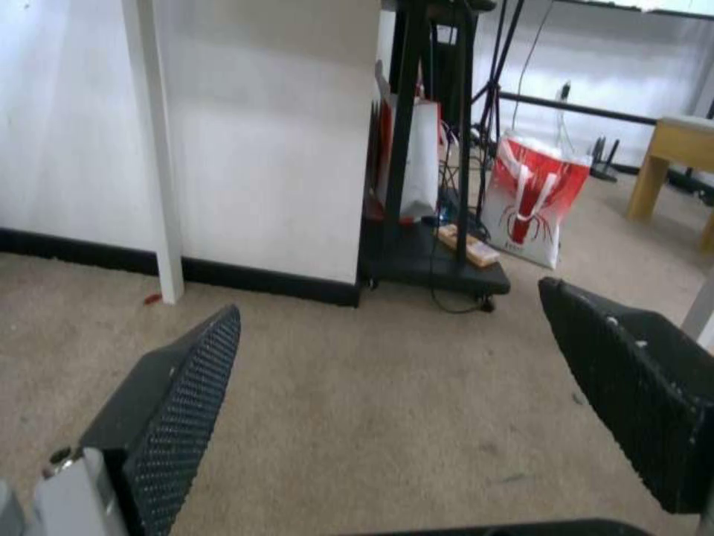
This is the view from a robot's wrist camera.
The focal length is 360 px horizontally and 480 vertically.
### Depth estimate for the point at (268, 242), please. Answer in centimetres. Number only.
87.9

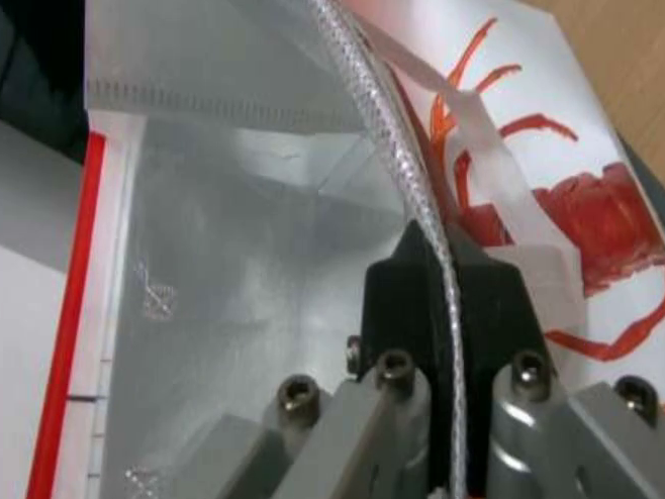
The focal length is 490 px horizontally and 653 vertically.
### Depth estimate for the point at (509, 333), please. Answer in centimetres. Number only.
9.8

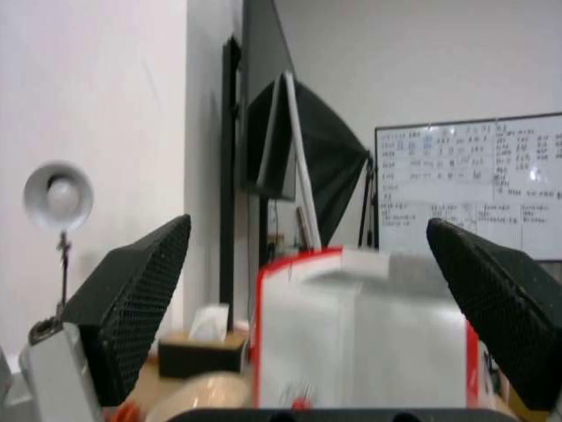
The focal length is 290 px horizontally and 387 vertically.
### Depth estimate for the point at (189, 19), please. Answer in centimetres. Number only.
90.2

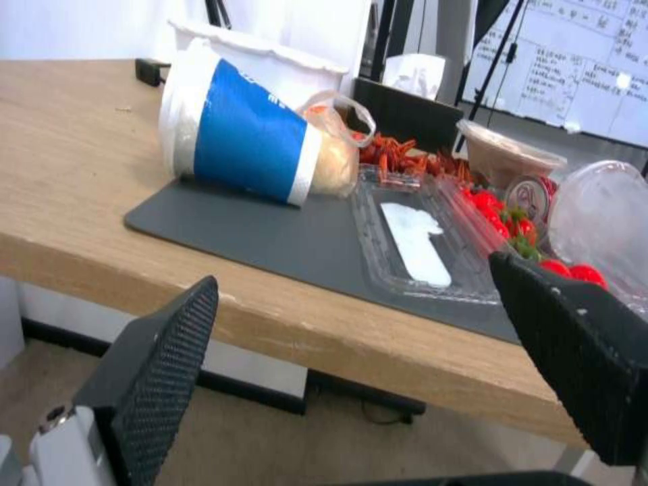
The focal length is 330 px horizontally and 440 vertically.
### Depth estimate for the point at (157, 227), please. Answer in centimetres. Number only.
21.8

